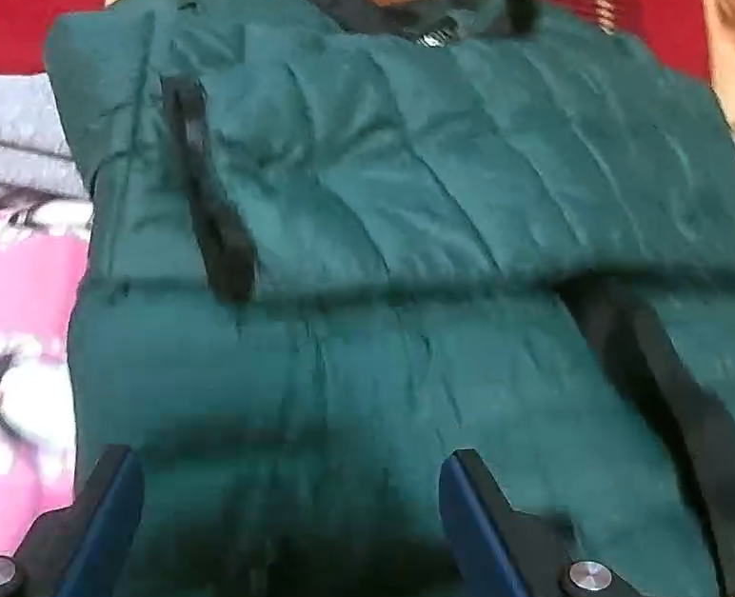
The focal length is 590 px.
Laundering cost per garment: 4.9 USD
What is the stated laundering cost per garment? 4.9 USD
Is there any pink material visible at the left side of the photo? Yes, there is.
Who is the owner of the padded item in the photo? The photo cannot tell.
Let me know the depth of the dark green quilted jacket seen at (x=393, y=231). Looks like 22.7 centimeters.
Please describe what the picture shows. A dark green quilted garment with black straps lies over pink, grey and red fabrics, with two gripper fingers visible at the bottom of the view.
Where along the depth axis is point (x=501, y=365), counting from the camera? The depth is 21.8 centimeters.
